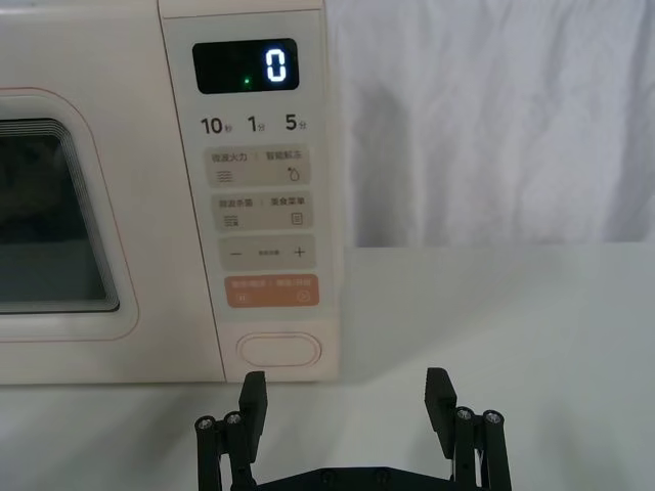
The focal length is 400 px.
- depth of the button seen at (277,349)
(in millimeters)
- ~273 mm
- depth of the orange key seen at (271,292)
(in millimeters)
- ~254 mm
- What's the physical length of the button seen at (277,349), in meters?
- ~0.056 m
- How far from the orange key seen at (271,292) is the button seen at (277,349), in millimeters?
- ~45 mm
